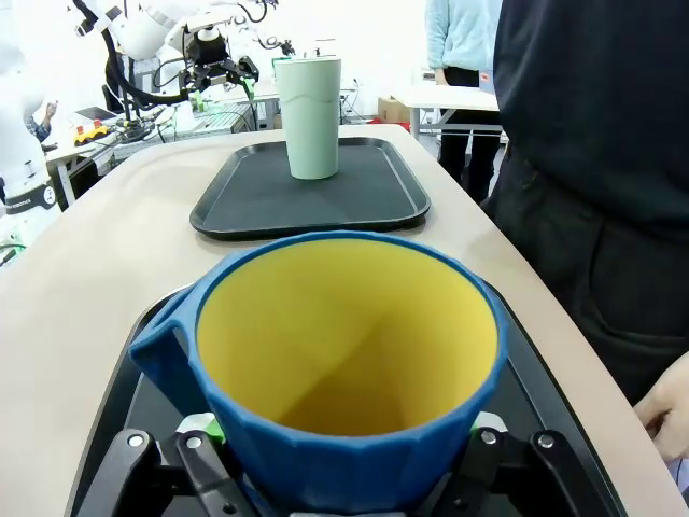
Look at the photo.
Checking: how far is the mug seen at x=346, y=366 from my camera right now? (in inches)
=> 5.5in.
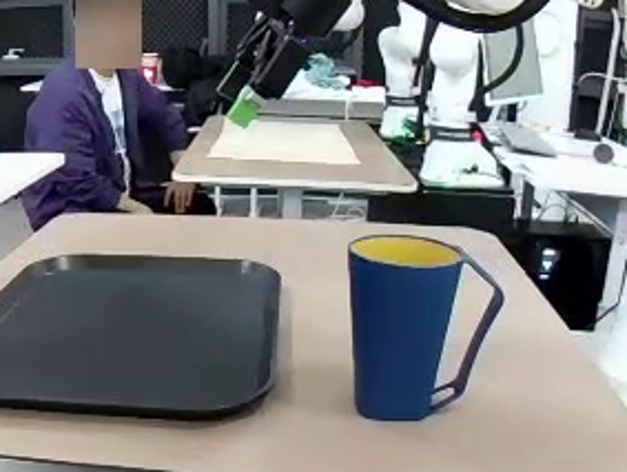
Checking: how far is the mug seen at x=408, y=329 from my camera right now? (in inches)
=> 20.5in.
